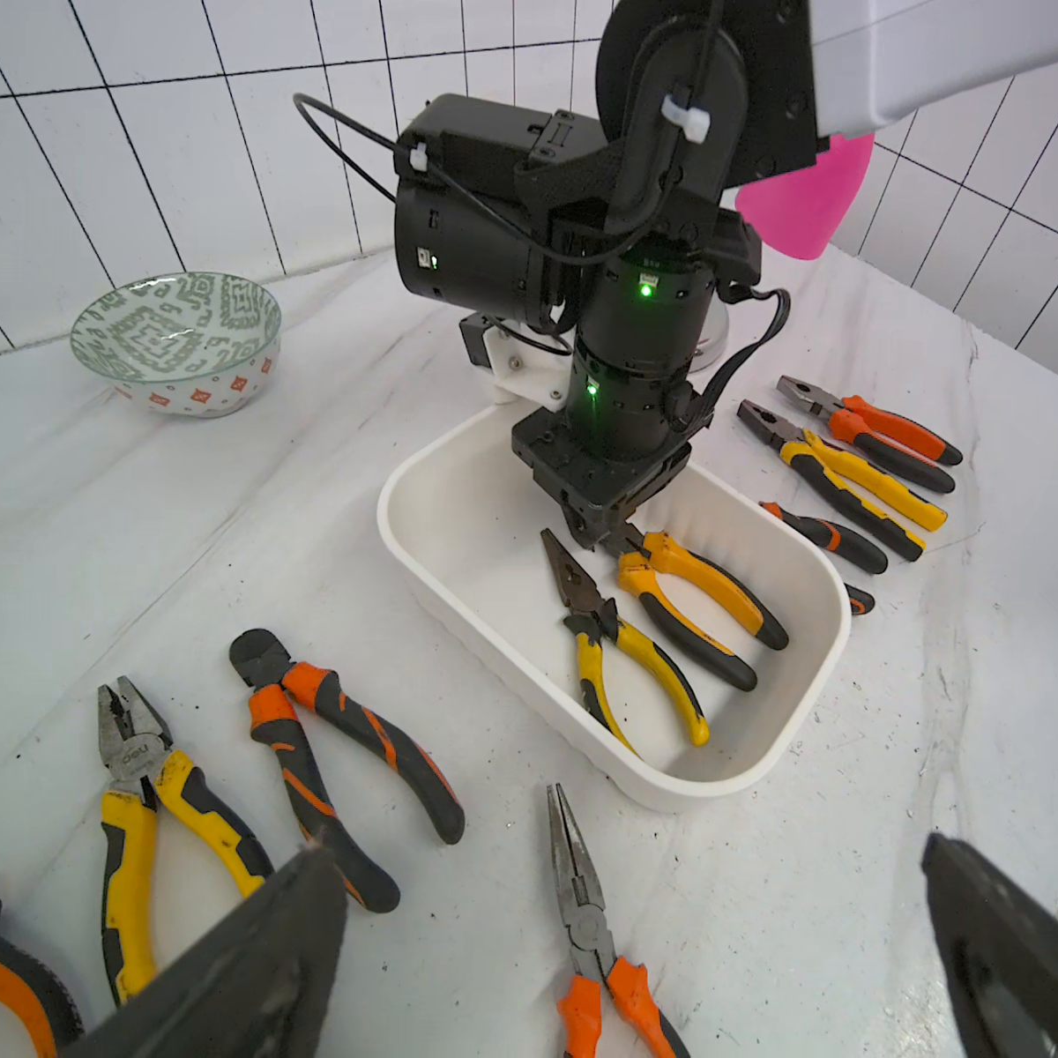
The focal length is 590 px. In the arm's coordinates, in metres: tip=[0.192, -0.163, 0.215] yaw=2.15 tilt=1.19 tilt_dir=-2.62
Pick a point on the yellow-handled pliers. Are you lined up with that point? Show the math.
Yellow-handled pliers: pixel (156, 777)
Spot straight below the gripper: (546, 997)
Gap right in the picture: about -0.178 m
Gap up in the picture: about 0.070 m
Picture right, in the arm's axes = (cos(yaw), sin(yaw)) = (cos(2.15), sin(2.15)) = (-0.547, 0.837)
Picture up, in the arm's axes = (-sin(yaw), cos(yaw)) = (-0.837, -0.547)
Move = gap right * picture right + gap up * picture up = -0.178 * (-0.547, 0.837) + 0.070 * (-0.837, -0.547) = (0.039, -0.187) m
Target = tip + move = (0.192, -0.163) + (0.039, -0.187) = (0.231, -0.350) m
Distance to move = sqrt(0.039^2 + (-0.187)^2) = 0.191 m
Lined up (within 0.02 m)? 0.191 >= 0.02, so no
